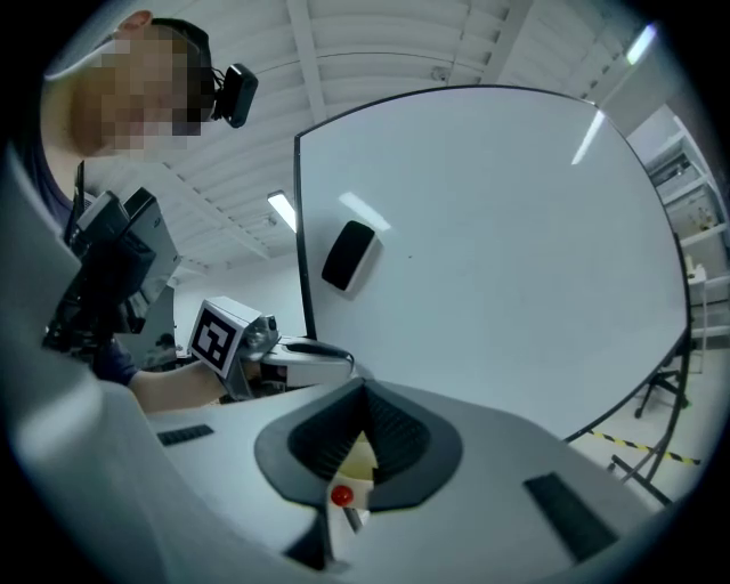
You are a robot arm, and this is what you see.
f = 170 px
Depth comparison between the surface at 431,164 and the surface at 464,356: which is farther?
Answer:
Farther: the surface at 431,164
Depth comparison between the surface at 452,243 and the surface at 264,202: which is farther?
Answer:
Farther: the surface at 264,202
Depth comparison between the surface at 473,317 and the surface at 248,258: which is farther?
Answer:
Farther: the surface at 248,258
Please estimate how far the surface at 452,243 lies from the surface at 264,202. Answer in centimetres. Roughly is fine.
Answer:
Best guess: 264 centimeters.
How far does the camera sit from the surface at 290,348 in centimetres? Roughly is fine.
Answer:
22 centimeters from the camera.
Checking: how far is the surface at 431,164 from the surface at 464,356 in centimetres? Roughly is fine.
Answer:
That's roughly 35 centimeters.
